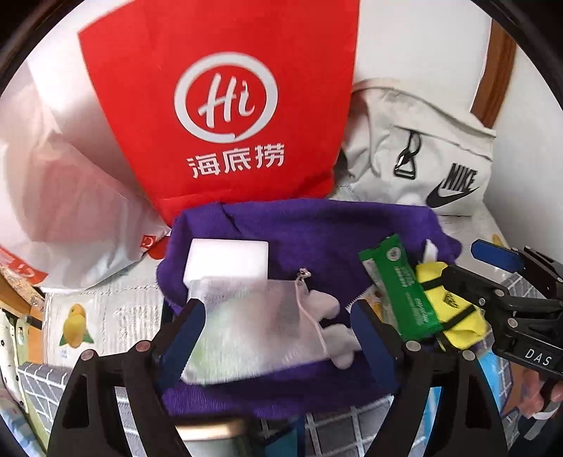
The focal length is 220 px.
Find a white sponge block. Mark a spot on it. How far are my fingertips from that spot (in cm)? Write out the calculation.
Where the fingertips would meet: at (277, 300), depth: about 13.1 cm
White sponge block: at (210, 257), depth: about 20.1 cm
Ahead = object depth - fingertip depth = 20.1 - 13.1 = 7.0 cm
Right of the fingertips: about -6.5 cm
Down from the fingertips: about -2.2 cm
Straight-line distance = sqrt(ahead^2 + right^2 + down^2) = sqrt(7.0^2 + (-6.5)^2 + (-2.2)^2) = 9.8 cm
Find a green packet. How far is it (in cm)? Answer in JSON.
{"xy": [386, 264], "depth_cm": 21.8}
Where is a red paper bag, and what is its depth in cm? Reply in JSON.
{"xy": [223, 100], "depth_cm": 14.3}
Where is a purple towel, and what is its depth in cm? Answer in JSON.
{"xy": [317, 235], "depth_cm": 25.4}
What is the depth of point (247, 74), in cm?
12.7
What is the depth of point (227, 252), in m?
0.205
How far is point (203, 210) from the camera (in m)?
0.233
